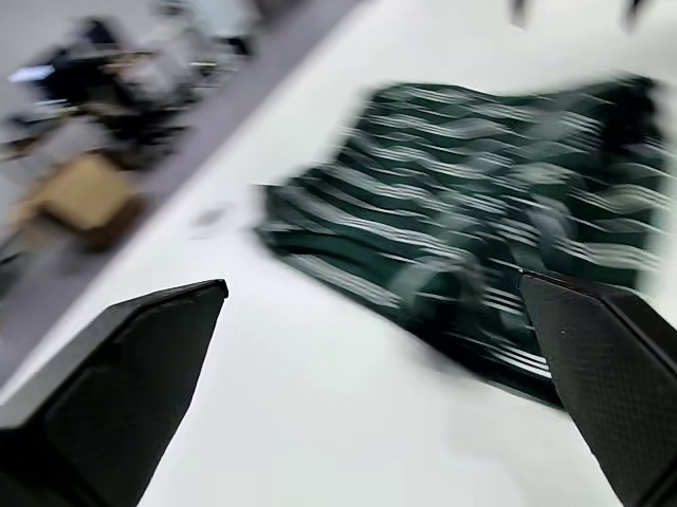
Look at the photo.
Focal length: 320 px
**Question:** Need depth of the surface at (x=190, y=294) from the camera. [cm] Just the number.
**Answer:** 8

**Question:** the surface at (x=378, y=220) vs the surface at (x=618, y=402), which is further away
**Answer:** surface at (x=378, y=220)

**Question:** Depth estimate for the surface at (x=413, y=216), please. [cm] Just the number.
**Answer:** 25

**Question:** i need the depth for the surface at (x=196, y=372)
[cm] Just the number.
**Answer:** 8

**Question:** Range to the surface at (x=186, y=349), in cm? Just the number.
**Answer:** 8

**Question:** Camera distance of the surface at (x=189, y=397), in cm? Just the number.
**Answer:** 8

**Question:** What distance is there between the surface at (x=190, y=294) and the surface at (x=618, y=402), in cm? Just the number.
**Answer:** 10

